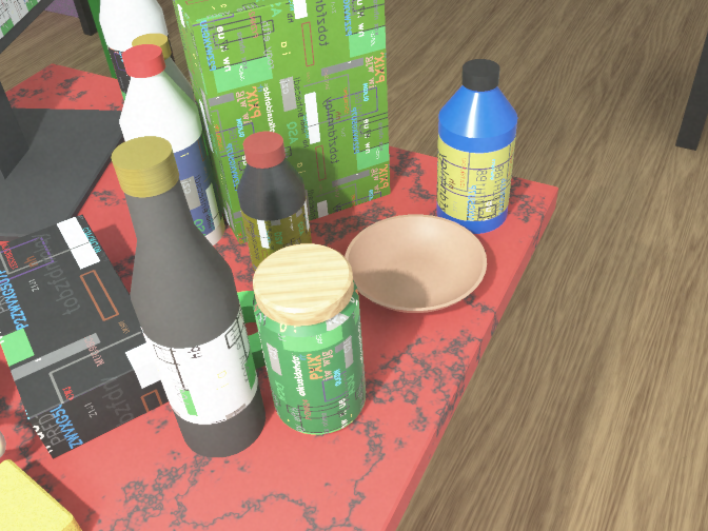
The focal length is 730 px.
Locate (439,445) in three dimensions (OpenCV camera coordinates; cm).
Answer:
(16.1, 33.6, 136.6)

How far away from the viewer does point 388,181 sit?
2.301ft

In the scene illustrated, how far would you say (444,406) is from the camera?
52.7 centimetres

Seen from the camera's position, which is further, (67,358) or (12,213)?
(12,213)

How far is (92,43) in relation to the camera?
105.65 inches

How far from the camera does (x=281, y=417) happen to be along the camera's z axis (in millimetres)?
516

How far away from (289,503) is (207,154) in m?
0.30

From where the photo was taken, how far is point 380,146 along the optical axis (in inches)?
26.43

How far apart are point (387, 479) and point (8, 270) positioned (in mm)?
342

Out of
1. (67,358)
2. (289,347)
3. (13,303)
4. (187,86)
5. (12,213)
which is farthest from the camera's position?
(12,213)

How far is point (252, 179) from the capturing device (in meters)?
0.56

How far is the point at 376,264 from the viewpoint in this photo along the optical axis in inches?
24.89

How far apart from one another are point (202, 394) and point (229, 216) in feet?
0.82

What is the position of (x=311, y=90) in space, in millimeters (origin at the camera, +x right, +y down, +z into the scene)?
(-35, -144, 603)

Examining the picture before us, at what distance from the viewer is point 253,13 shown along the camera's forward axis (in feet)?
1.78

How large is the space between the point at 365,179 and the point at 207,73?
19.0 cm

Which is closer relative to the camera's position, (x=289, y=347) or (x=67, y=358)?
(x=289, y=347)
